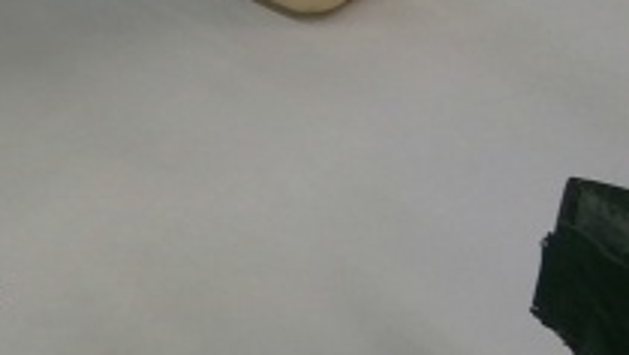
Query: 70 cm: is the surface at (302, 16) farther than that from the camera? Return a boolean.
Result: false
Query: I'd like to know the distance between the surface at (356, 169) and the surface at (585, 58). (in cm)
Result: around 13.3 cm
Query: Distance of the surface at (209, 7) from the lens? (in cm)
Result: around 33.3 cm
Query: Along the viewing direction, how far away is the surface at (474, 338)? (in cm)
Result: around 21.0 cm
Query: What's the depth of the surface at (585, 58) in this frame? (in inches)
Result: around 12.6 in
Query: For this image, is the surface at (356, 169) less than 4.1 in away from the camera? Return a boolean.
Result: false
